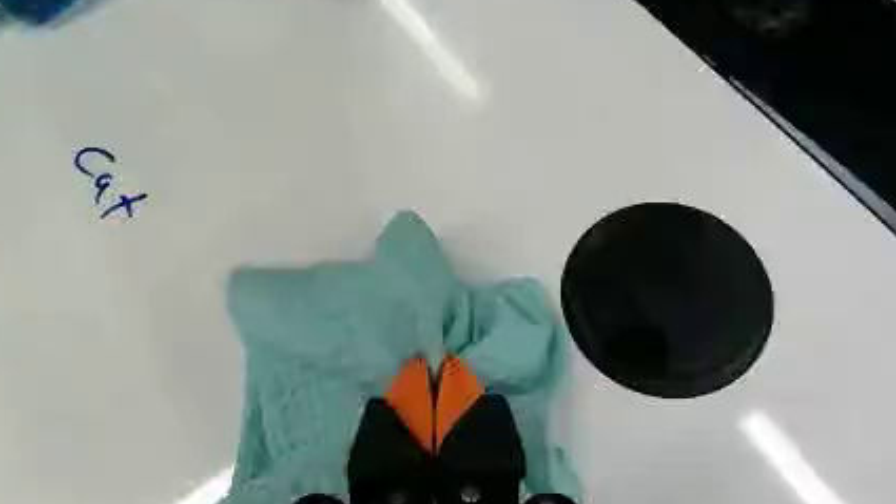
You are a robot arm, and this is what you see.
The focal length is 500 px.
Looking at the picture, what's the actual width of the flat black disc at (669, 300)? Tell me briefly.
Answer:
That'd be about 90 mm.
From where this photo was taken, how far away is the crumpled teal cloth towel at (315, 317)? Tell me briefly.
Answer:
Somewhere near 201 mm.
